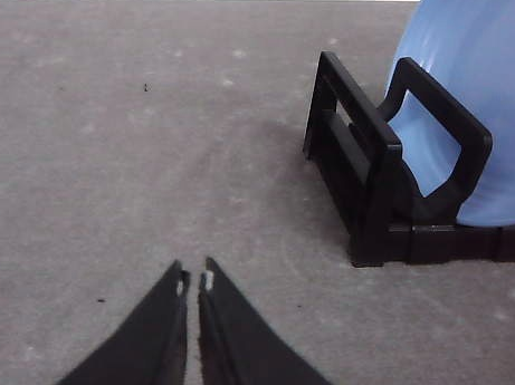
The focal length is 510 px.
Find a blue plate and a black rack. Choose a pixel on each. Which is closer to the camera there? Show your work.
Blue plate: at (470, 34), depth ≈ 34.7 cm
Black rack: at (396, 225), depth ≈ 27.8 cm
Comparison: 27.8 < 34.7
Answer: black rack
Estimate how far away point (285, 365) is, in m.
0.08
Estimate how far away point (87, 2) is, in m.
0.68
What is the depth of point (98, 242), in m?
0.29
